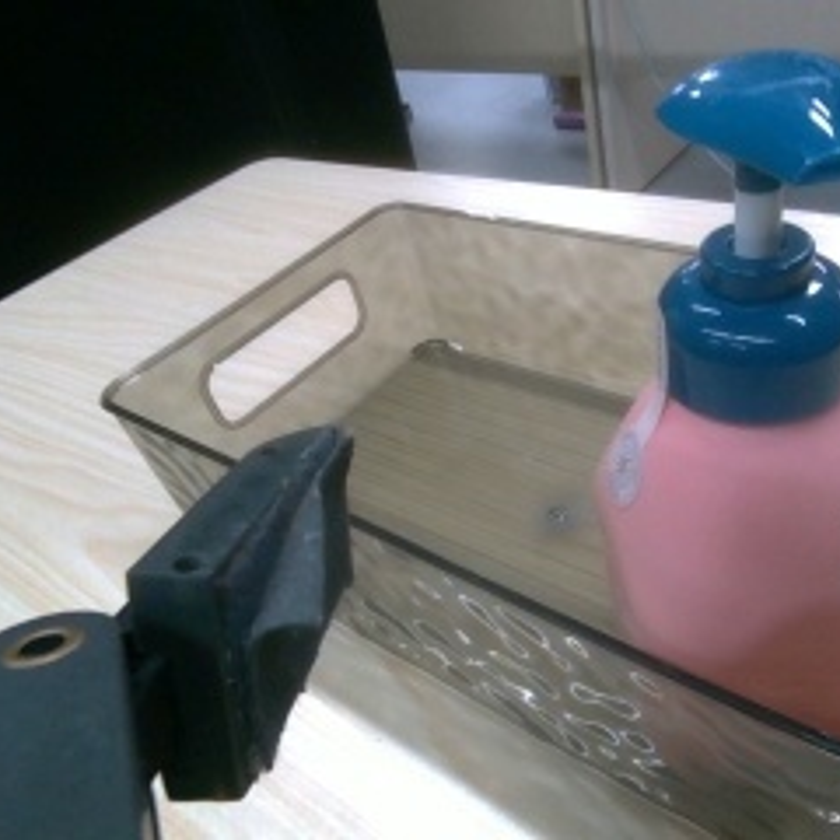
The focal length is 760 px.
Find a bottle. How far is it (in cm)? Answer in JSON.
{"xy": [733, 474], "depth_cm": 14.3}
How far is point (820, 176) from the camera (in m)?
0.095
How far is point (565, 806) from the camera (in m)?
0.207
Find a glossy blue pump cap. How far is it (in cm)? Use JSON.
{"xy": [761, 306], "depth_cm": 13.2}
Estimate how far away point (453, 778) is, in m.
0.218
